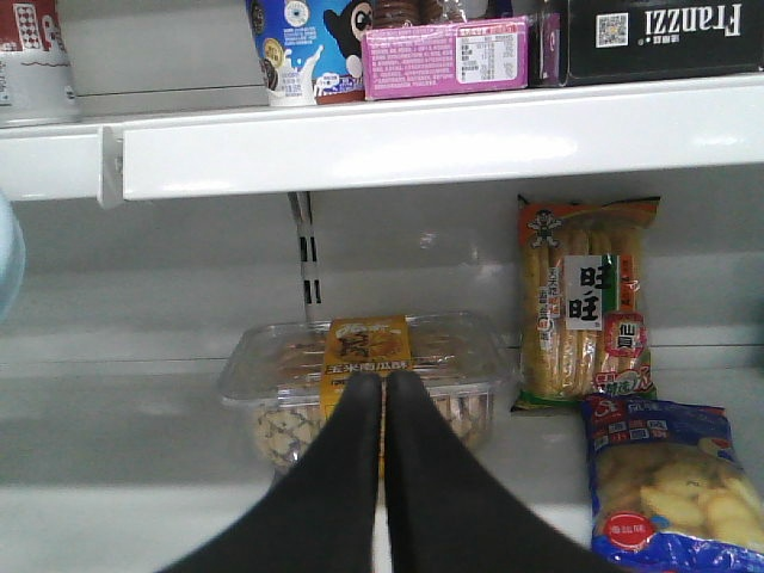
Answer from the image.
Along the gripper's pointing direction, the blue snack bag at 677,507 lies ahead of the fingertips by 19.6 cm.
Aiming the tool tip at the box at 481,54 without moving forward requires 5.5 cm right and 6.3 cm up.
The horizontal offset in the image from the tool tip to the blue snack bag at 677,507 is 19.3 cm right.
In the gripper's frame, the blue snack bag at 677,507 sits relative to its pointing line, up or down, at 21.3 cm down.
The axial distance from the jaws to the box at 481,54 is 22.3 cm.
